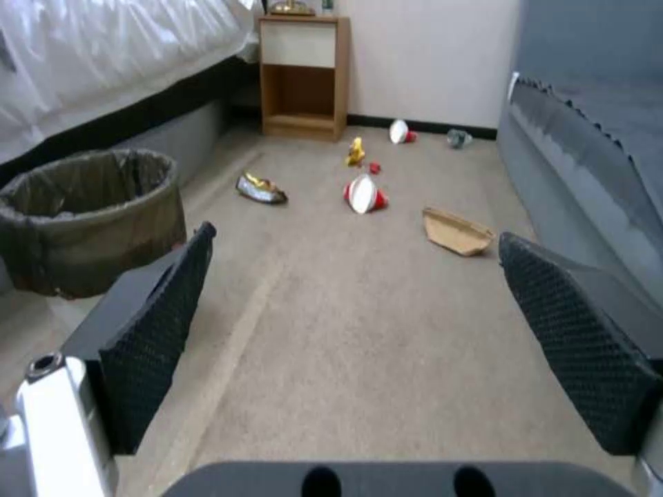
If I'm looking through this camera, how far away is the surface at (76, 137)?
Close to 824mm.
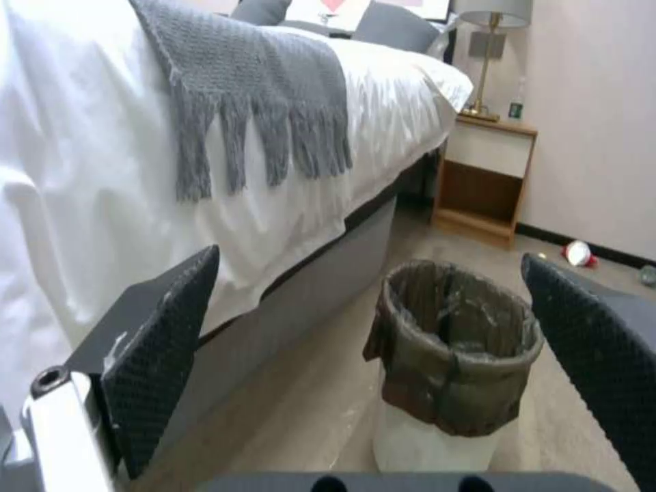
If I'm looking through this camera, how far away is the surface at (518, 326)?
Close to 539mm.
